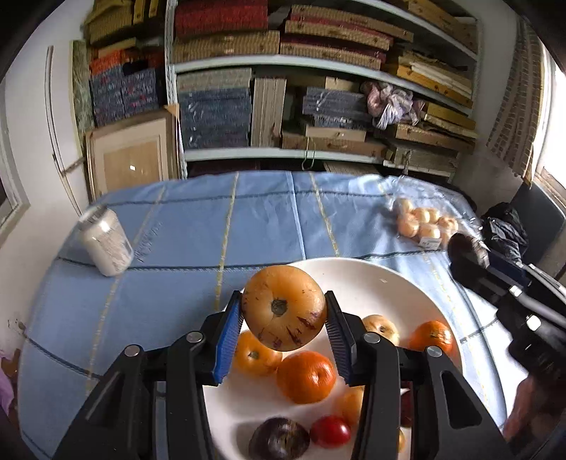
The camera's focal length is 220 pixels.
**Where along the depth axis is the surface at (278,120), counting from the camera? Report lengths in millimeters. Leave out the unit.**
1048

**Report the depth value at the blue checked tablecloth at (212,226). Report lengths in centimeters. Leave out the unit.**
32.8

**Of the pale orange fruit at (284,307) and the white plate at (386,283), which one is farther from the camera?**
white plate

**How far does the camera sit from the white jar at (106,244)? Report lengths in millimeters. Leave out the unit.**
209

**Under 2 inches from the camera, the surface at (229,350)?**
No

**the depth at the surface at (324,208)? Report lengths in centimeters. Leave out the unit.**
37.5

